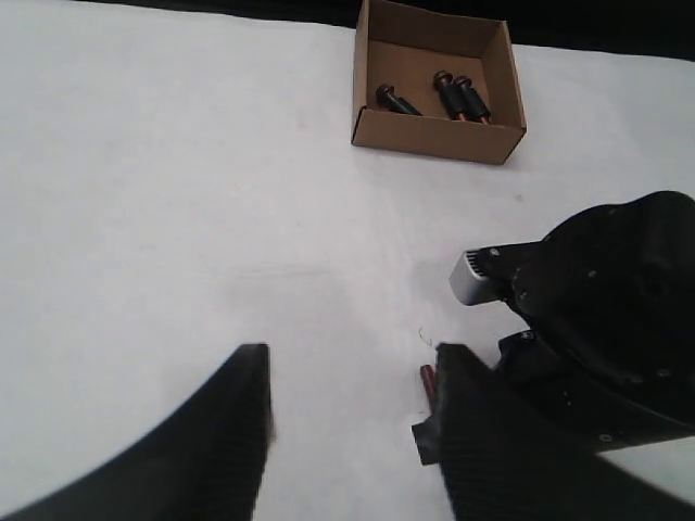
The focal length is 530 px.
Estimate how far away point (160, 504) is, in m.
0.062
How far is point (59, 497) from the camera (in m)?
0.064
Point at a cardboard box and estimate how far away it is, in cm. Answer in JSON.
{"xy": [404, 42], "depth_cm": 58.4}
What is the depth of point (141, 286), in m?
0.402
